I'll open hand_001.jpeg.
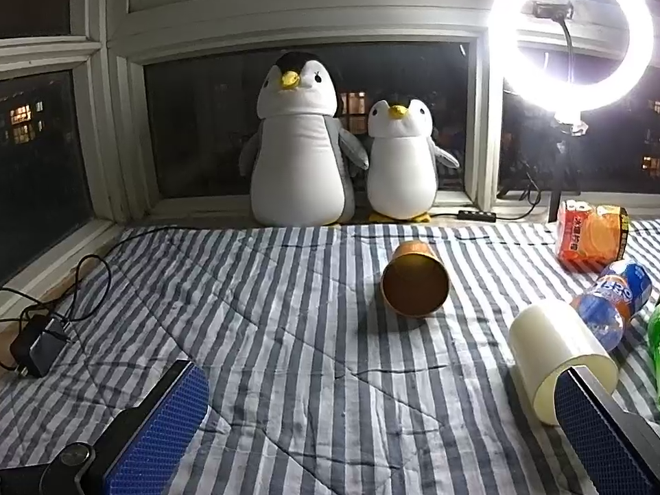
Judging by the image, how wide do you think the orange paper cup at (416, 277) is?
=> 75 millimeters
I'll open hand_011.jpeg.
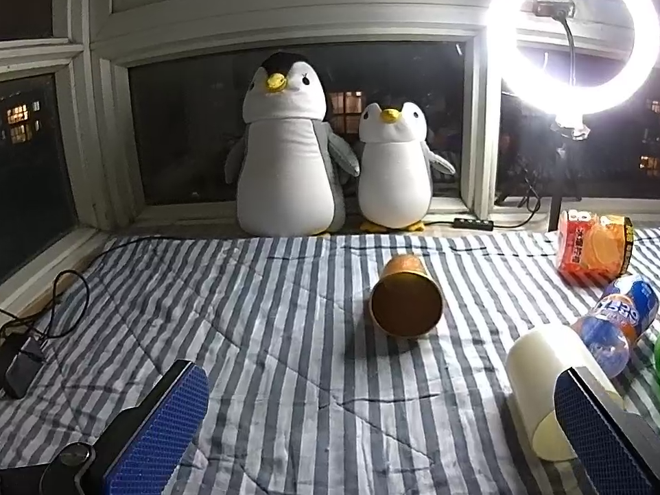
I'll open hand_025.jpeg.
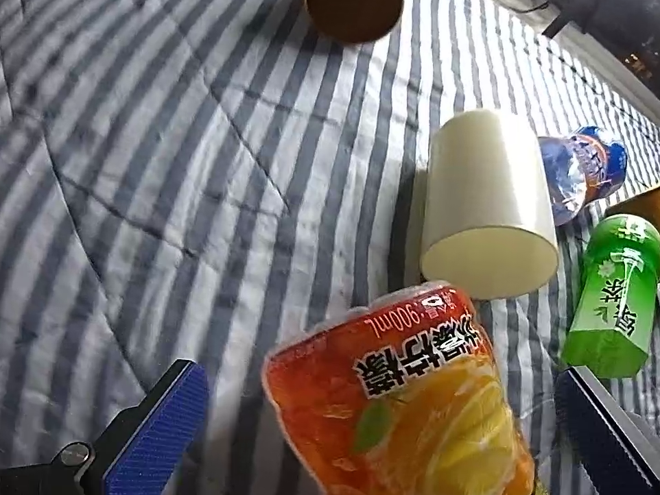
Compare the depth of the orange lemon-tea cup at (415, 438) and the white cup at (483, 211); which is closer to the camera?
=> the orange lemon-tea cup
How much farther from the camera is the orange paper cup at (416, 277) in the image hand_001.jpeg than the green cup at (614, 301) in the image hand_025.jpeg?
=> 213 millimeters
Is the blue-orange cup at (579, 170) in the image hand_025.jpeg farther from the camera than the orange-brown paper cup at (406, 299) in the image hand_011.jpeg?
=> nope
